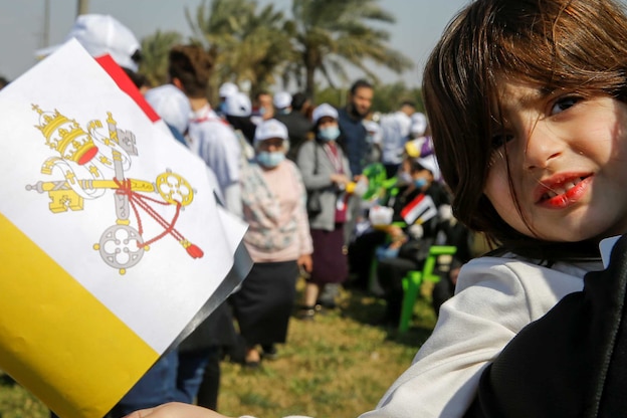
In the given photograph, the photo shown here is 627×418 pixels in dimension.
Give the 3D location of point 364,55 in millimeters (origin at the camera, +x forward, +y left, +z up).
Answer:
(24159, -1550, 4703)

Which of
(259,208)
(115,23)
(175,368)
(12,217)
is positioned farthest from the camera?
(259,208)

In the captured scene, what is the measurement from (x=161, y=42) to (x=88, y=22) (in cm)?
2851

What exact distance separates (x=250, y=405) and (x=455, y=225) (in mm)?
2581

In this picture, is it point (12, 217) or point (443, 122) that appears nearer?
point (12, 217)

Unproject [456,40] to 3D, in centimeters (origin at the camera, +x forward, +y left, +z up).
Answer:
(121, -22, 26)

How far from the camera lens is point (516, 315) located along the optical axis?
1.04m

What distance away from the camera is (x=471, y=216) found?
1317 mm

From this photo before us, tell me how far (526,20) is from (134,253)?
0.66 meters

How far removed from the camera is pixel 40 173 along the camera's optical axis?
1.03 metres

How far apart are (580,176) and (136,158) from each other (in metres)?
0.63

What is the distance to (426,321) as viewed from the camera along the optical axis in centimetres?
747

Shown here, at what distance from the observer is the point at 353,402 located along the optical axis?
5.45 meters

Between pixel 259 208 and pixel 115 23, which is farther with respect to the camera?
pixel 259 208

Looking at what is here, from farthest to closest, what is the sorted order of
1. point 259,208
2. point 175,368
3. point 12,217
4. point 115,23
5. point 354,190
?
1. point 354,190
2. point 259,208
3. point 115,23
4. point 175,368
5. point 12,217

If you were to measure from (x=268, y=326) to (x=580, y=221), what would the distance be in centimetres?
497

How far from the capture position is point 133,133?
3.81 ft

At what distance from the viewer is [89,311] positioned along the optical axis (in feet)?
3.33

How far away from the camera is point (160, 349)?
3.49 feet

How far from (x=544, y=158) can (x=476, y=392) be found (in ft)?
1.10

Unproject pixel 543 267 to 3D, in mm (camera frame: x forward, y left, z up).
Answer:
(1096, -315, -81)

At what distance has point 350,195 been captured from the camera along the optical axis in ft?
27.6
